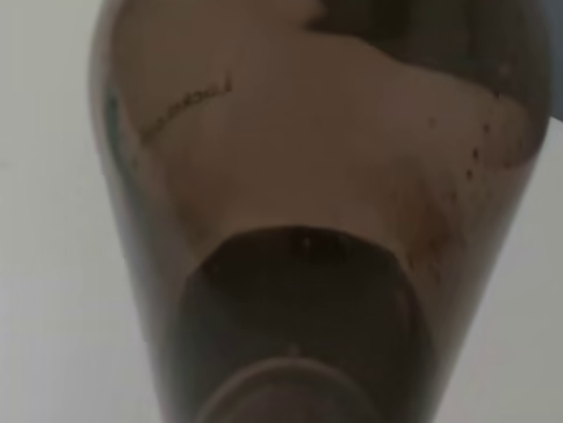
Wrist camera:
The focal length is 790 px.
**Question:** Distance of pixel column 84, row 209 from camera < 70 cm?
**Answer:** Yes.

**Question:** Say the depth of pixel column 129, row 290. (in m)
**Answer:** Roughly 0.308 m.

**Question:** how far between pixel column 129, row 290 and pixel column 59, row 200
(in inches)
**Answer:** Roughly 2.4 in.

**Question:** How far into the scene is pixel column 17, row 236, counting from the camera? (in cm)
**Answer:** Roughly 32.5 cm.

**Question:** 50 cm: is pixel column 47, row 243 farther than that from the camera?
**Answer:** No.

